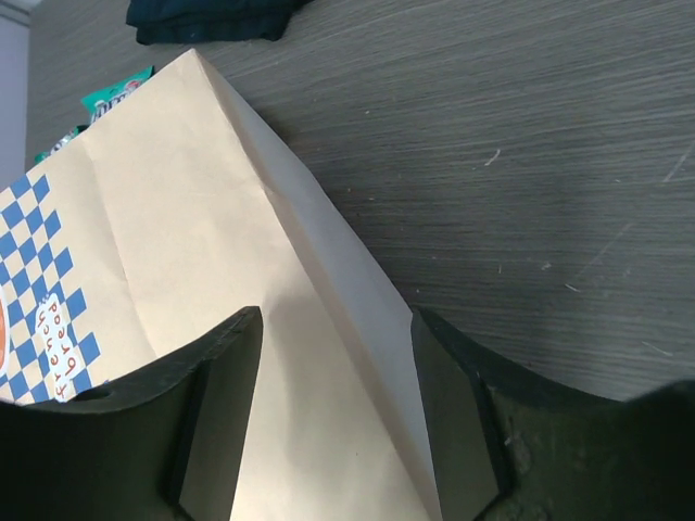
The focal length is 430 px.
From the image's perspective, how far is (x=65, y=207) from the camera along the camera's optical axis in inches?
8.17

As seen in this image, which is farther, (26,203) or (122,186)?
(26,203)

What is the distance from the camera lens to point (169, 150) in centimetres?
19.1

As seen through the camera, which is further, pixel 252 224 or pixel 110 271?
pixel 110 271

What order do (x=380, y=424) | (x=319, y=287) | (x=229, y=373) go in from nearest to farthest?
1. (x=229, y=373)
2. (x=380, y=424)
3. (x=319, y=287)

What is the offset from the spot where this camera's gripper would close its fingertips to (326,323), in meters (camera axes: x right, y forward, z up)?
(-0.003, -0.003, -0.002)

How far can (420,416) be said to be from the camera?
144 millimetres

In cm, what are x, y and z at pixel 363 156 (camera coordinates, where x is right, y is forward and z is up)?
(1.6, 31.1, 7.9)

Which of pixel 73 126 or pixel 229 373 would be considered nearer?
pixel 229 373

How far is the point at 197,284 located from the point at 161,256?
24 millimetres

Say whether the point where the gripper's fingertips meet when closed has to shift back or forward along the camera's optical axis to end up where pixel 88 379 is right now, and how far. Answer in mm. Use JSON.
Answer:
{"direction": "forward", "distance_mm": 36}

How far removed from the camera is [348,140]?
31.9 cm

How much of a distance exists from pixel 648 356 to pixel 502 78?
0.566 ft

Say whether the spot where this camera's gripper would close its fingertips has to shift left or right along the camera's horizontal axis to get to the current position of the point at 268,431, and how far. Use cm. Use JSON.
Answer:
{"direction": "left", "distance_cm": 2.3}

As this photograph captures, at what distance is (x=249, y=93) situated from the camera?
382mm

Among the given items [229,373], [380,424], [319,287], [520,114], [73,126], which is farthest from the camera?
[73,126]

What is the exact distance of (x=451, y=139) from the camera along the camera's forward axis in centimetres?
27.1

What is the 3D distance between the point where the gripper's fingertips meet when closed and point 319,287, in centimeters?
1.2

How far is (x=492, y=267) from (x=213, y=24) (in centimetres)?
33.9

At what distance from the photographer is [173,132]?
0.193 metres

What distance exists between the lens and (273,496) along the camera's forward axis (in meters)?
0.142

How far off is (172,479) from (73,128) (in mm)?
667

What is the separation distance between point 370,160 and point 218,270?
173 millimetres

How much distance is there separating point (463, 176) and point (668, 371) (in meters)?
0.149

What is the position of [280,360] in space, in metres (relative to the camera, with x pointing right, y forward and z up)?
(-0.021, 0.150, -0.034)

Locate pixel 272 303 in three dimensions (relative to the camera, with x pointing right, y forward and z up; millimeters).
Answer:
(-26, 157, -14)

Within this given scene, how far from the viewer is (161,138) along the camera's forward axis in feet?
0.639
